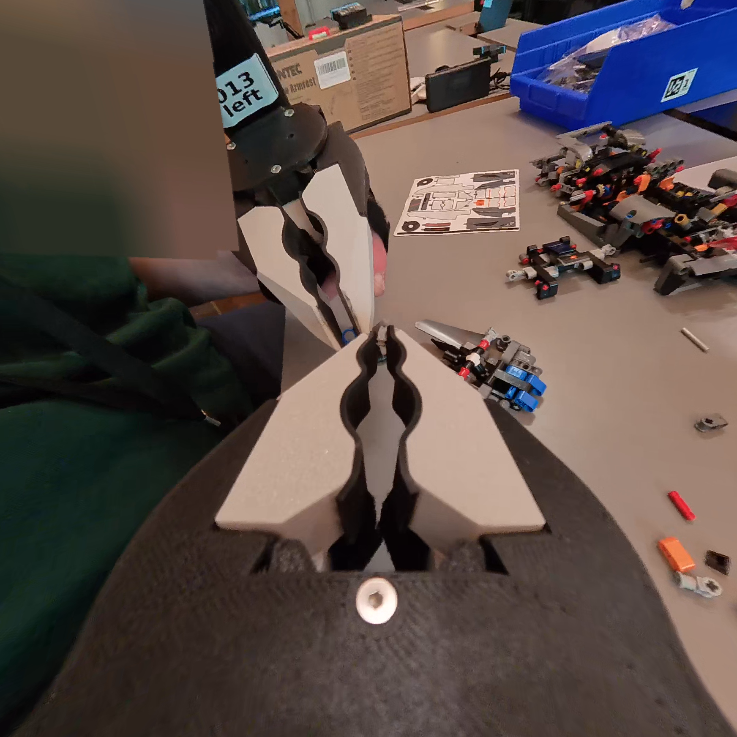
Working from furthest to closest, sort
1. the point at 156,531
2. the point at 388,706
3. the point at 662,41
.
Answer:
the point at 662,41
the point at 156,531
the point at 388,706

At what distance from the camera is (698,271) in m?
0.254

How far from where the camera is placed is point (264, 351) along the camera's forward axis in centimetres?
38.8

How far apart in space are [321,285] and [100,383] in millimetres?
137

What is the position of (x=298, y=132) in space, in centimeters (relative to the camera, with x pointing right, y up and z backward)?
(-4.0, 13.5, -19.6)

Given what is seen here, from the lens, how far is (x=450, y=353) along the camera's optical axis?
272 mm

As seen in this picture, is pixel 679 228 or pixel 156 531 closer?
pixel 156 531

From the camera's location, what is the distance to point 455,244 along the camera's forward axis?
1.292ft

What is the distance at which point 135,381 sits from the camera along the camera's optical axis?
0.676ft

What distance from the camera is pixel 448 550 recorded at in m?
0.071

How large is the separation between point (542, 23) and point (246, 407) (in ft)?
10.158

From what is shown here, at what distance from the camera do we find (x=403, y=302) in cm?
34.9

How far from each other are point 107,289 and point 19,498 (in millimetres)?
140

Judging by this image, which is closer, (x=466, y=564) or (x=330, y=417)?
(x=466, y=564)

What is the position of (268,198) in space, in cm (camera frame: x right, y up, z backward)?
(-5.7, 9.7, -19.7)

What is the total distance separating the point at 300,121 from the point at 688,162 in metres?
0.487

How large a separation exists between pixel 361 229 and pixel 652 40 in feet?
1.814

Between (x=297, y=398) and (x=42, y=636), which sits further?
(x=42, y=636)

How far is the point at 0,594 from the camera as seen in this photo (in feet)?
0.439

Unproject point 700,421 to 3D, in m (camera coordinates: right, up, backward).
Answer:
(0.211, -0.034, -0.209)

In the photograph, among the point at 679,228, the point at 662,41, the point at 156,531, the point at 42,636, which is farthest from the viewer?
the point at 662,41

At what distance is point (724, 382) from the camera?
227 millimetres

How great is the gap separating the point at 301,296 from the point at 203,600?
0.133 metres
